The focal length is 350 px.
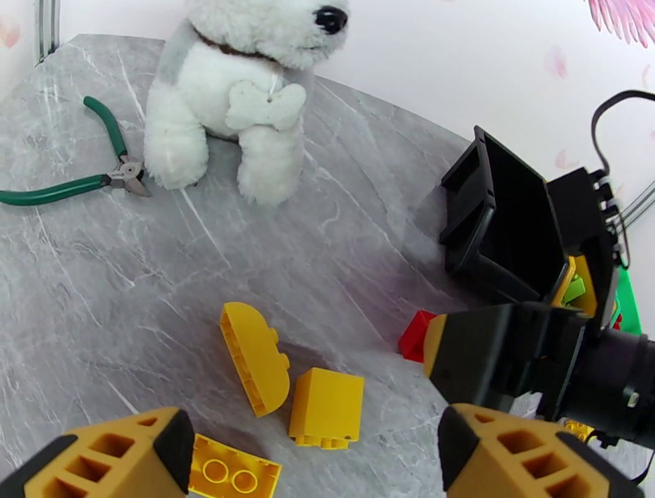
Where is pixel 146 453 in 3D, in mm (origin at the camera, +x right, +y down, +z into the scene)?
(-40, 46, 62)

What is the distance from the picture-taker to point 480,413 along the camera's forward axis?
0.079 meters

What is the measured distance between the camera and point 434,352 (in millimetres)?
173

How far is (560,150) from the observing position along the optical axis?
0.463 meters

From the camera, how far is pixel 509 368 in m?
0.139

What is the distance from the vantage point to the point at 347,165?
0.330 metres

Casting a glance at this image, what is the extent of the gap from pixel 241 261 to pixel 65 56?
387mm

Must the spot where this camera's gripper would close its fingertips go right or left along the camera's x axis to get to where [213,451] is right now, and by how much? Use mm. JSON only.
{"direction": "left", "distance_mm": 56}

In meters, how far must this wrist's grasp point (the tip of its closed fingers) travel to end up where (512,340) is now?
0.103

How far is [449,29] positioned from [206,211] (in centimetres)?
37.1

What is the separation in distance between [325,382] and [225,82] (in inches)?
7.32

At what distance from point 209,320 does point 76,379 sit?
0.097 meters

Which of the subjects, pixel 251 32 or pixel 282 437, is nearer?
pixel 251 32

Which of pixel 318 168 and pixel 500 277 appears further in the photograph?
pixel 318 168

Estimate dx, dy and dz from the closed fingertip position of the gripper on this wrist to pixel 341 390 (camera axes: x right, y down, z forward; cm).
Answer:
(1.1, 2.5, 9.0)

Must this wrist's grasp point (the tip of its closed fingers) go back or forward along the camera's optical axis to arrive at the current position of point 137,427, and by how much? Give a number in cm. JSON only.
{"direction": "back", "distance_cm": 1.8}

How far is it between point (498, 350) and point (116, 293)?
0.720 ft

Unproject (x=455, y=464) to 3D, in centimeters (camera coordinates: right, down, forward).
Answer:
(3.8, 5.7, 7.6)

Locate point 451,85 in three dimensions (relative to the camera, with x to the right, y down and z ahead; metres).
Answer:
(0.188, -0.240, 0.410)

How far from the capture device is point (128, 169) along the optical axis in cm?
22.7

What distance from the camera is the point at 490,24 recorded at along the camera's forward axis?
1.048 ft

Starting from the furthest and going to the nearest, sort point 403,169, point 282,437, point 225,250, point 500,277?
1. point 403,169
2. point 500,277
3. point 225,250
4. point 282,437

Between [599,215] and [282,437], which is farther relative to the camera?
[282,437]

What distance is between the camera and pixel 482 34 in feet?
1.098

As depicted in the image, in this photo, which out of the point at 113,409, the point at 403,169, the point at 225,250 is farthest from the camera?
the point at 403,169

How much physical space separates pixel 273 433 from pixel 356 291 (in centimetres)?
12.2

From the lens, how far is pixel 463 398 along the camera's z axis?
0.484ft
